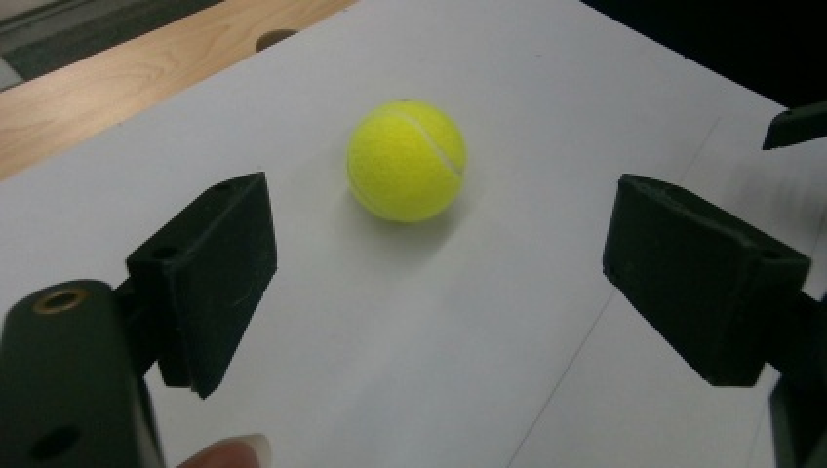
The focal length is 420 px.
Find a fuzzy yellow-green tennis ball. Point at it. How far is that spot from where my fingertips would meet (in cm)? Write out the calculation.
Where the fingertips would meet: at (431, 215), depth ~ 10.8 cm
Fuzzy yellow-green tennis ball: at (406, 151), depth ~ 20.8 cm
Ahead = object depth - fingertip depth = 20.8 - 10.8 = 10.0 cm
Right of the fingertips ~ -0.8 cm
Down from the fingertips ~ -3.6 cm
Total distance = sqrt(ahead**2 + right**2 + down**2) = sqrt(10.0**2 + (-0.8)**2 + (-3.6)**2) = 10.7 cm
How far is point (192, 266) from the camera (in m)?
0.070
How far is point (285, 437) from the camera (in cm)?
18.4
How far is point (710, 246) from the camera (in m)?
0.073
